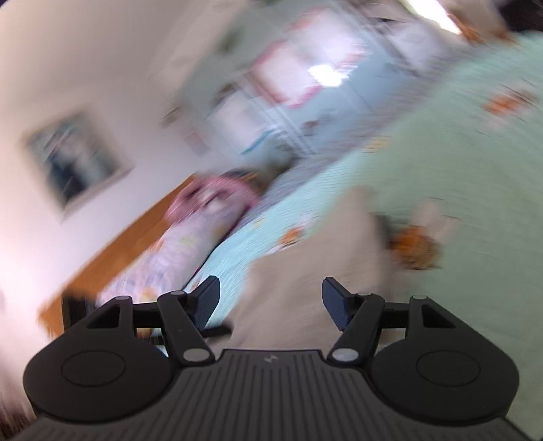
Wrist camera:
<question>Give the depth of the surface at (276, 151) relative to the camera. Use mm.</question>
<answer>2563 mm</answer>
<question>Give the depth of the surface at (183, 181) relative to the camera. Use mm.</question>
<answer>1987 mm</answer>
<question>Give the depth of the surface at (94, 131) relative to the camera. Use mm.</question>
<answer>1692 mm</answer>
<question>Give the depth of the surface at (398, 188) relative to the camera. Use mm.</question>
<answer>347 mm</answer>
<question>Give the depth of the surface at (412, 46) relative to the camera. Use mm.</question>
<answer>1501 mm</answer>
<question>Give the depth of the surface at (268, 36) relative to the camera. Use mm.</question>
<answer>1896 mm</answer>
